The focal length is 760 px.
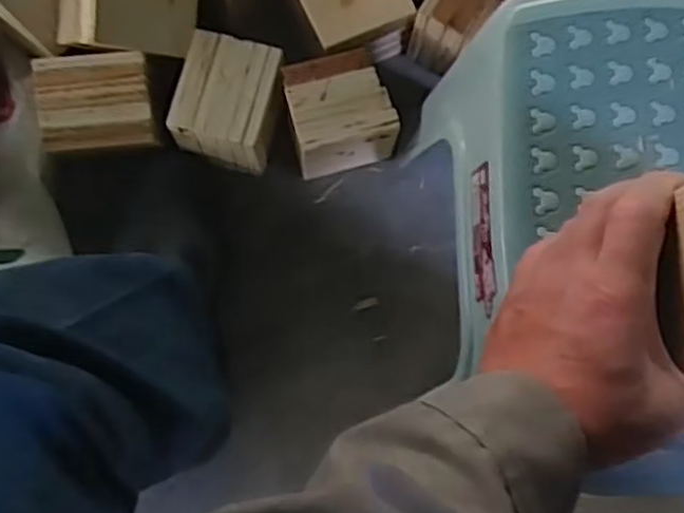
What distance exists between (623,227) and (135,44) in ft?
1.547

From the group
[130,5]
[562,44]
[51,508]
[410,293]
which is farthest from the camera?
[410,293]

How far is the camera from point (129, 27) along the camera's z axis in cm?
66.2

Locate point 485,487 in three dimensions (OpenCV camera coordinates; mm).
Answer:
(58, 93, 305)

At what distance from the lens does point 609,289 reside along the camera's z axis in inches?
13.70

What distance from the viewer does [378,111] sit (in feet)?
2.187

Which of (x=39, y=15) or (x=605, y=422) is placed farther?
(x=39, y=15)

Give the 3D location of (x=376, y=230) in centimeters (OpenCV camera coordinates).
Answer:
(3.4, -2.6, 75.3)

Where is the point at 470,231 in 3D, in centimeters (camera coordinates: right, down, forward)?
(8.4, -1.6, 49.3)

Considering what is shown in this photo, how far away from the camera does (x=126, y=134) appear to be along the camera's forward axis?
2.258 ft

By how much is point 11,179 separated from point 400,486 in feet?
1.904

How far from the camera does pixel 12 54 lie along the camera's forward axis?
29.81 inches

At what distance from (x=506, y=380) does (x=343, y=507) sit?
0.384 ft

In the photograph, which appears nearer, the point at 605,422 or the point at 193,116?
the point at 605,422

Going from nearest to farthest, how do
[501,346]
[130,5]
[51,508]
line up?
[51,508] < [501,346] < [130,5]

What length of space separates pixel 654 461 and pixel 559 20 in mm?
265

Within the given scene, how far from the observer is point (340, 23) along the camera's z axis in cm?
70.6

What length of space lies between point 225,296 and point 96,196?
0.157 metres

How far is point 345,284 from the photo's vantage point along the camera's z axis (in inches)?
29.27

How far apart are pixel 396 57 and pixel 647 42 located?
35.3cm

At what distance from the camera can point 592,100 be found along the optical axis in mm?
449

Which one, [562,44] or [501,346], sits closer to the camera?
[501,346]

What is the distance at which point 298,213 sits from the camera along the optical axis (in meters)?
0.743
